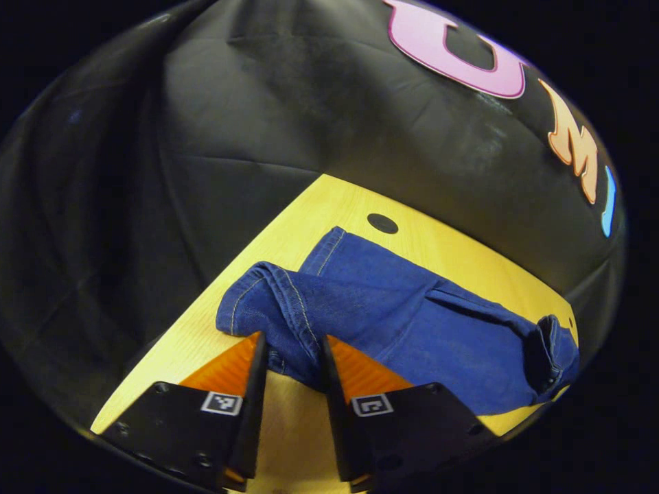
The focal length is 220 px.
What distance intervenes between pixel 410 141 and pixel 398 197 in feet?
0.478

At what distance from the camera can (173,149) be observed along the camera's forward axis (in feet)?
1.392

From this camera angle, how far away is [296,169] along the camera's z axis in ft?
1.574

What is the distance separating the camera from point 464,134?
0.315 m

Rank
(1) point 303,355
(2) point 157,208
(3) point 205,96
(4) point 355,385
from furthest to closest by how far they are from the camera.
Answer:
(2) point 157,208
(3) point 205,96
(1) point 303,355
(4) point 355,385

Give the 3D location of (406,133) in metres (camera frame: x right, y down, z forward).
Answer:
(0.160, -0.250, 0.360)

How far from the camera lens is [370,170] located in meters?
0.441

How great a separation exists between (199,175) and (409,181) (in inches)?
21.15

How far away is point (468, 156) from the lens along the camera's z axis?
13.50 inches

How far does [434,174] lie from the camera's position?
0.399 metres

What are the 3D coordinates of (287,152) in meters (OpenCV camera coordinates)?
(-0.089, -0.247, 0.455)

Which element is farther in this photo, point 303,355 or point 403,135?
point 403,135

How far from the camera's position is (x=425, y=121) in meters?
0.327

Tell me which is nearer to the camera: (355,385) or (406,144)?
(355,385)

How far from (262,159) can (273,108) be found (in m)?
0.146

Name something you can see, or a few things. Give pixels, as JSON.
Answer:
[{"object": "jeans", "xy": [408, 322]}]

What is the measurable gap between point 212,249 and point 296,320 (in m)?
0.616

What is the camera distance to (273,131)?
423 millimetres
